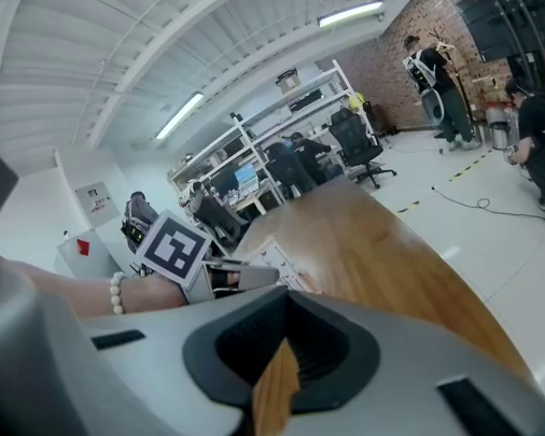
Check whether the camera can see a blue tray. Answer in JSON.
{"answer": false}
What distance separates the spot at pixel <255, 113> from the camera? Measure in metres. Round it. Answer in JSON.
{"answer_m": 2.5}
Locate a card and estimate the distance from the camera (metres). Answer in JSON.
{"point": [279, 263], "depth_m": 0.3}
